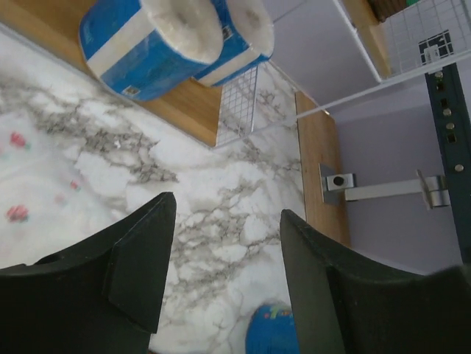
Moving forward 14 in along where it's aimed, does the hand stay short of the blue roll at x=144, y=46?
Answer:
no
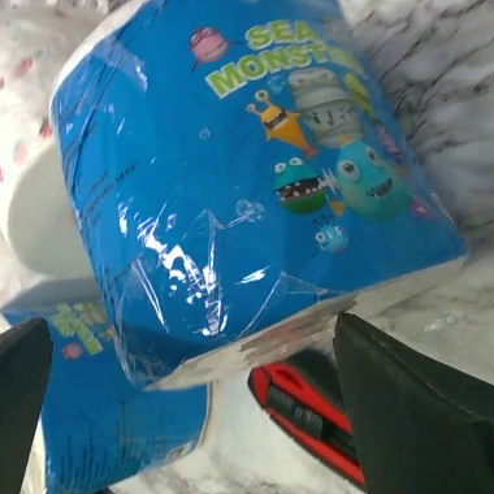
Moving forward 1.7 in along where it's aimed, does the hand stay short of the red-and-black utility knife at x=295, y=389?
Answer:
no
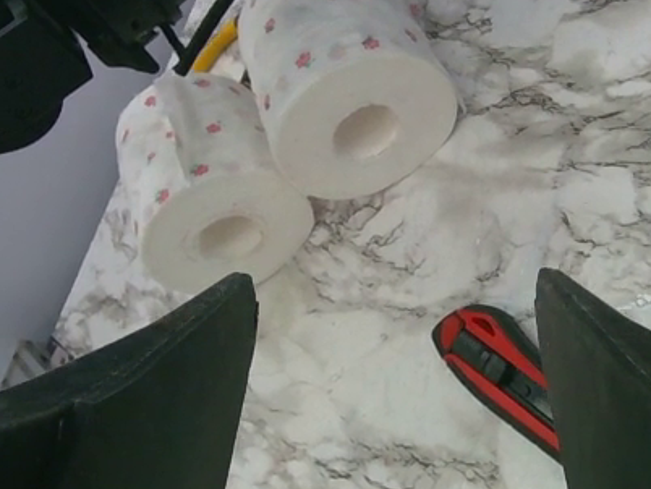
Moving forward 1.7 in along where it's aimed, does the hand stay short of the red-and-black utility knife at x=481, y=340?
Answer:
yes
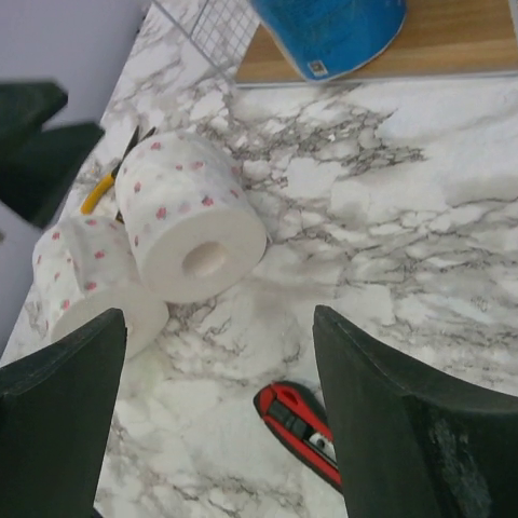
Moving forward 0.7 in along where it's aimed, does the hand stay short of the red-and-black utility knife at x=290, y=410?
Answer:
yes
